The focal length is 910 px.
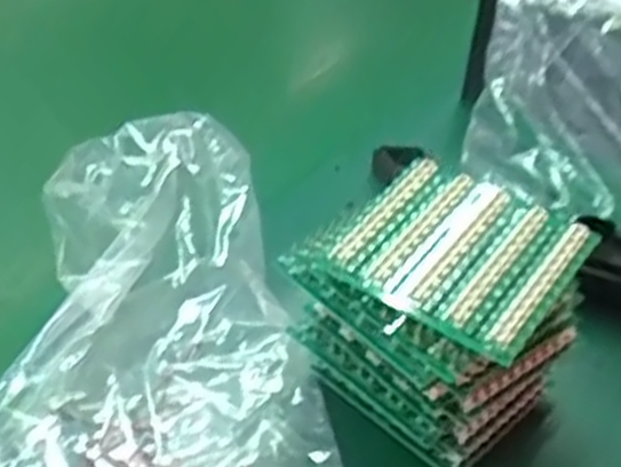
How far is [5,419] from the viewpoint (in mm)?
402

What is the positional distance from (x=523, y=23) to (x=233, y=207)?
0.263 metres

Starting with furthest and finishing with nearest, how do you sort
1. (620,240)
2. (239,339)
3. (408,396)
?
(620,240) → (239,339) → (408,396)

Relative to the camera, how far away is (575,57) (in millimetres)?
579

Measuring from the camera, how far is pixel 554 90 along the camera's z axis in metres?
0.582

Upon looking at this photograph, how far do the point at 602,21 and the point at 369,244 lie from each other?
0.844ft

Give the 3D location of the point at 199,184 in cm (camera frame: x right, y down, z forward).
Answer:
(-5.5, -2.4, 45.3)

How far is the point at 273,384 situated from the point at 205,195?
10.0 centimetres

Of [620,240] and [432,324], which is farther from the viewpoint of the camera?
[620,240]

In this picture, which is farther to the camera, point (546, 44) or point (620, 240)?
point (546, 44)

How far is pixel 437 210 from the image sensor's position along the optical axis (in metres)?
0.420

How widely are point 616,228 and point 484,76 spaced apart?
136 mm

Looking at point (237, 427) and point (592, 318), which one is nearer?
point (237, 427)

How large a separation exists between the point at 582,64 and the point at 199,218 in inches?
10.92

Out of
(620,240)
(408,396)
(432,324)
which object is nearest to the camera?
(432,324)

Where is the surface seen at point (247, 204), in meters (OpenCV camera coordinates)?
(-0.033, -0.015, 0.483)

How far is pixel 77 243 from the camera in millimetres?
448

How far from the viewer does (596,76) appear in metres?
0.575

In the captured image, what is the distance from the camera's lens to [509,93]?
58.6cm

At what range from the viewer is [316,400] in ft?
1.401

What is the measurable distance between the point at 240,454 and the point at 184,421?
0.033 m

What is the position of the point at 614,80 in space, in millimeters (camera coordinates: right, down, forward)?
(191, -96, 575)

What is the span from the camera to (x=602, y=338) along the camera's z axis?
0.482 m
